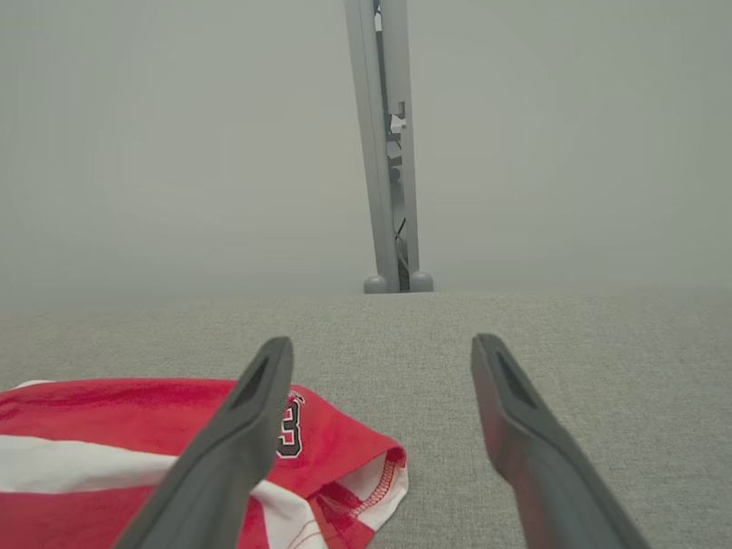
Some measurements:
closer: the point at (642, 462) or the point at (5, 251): point at (642, 462)
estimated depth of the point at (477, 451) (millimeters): 245
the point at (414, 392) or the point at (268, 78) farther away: point at (268, 78)
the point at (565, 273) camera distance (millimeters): 704
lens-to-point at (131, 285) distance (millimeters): 790
